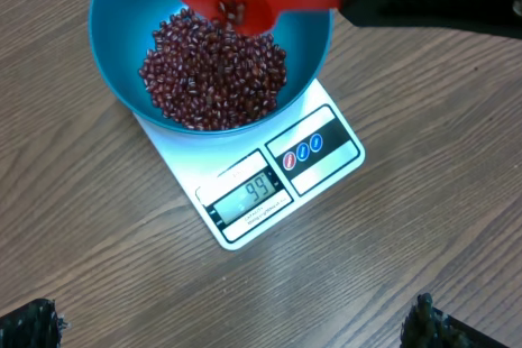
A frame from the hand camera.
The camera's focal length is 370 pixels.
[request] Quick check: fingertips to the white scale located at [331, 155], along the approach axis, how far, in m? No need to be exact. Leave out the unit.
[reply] 0.23
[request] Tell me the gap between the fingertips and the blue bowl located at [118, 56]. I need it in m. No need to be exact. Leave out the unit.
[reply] 0.24
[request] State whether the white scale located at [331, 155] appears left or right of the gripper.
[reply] right
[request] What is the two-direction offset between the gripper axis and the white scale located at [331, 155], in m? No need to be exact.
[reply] 0.08 right; 0.04 down
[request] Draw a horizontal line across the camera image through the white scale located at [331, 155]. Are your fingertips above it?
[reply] no
